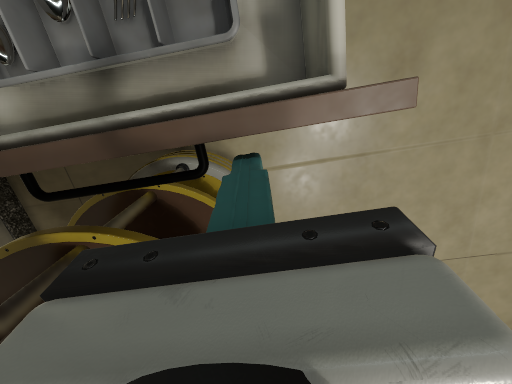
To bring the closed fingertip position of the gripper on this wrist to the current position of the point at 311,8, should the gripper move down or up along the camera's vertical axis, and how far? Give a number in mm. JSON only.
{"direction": "up", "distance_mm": 140}

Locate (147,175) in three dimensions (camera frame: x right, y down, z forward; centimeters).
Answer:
(-38.2, -5.8, 80.2)

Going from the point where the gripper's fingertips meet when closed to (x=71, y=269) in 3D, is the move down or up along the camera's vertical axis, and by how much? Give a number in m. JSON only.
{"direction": "down", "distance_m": 0.045}

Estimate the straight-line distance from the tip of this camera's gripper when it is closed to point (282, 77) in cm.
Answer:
14.0

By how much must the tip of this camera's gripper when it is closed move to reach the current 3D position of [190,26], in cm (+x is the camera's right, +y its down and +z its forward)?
(-6.4, -15.7, 5.8)

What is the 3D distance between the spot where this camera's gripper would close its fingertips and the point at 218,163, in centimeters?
64.4

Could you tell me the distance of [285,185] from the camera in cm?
101.4

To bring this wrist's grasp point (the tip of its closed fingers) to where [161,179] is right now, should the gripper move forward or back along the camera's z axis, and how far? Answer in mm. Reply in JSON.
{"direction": "forward", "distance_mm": 37}

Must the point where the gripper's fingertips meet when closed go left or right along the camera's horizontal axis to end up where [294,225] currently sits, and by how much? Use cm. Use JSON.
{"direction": "right", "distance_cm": 1.8}

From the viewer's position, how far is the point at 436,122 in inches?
35.56

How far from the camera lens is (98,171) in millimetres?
1011

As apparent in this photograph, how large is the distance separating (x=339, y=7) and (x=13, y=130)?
0.393 metres

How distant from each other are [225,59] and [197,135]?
6.02 inches

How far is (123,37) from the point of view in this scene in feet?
0.813

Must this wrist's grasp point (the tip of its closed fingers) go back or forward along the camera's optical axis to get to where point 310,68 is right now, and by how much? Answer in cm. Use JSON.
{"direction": "forward", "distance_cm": 5.0}

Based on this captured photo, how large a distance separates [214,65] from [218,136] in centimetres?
15.3

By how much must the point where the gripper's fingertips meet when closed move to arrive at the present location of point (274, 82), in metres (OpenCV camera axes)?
(0.027, -0.107, 0.079)

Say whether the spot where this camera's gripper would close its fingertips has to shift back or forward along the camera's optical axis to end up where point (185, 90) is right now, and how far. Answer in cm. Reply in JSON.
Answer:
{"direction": "forward", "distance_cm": 8.4}

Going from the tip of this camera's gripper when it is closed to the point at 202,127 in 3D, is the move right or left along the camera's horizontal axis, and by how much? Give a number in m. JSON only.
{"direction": "left", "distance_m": 0.030}

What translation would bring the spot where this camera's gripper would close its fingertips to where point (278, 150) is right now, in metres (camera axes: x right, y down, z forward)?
(0.100, -0.155, 0.774)
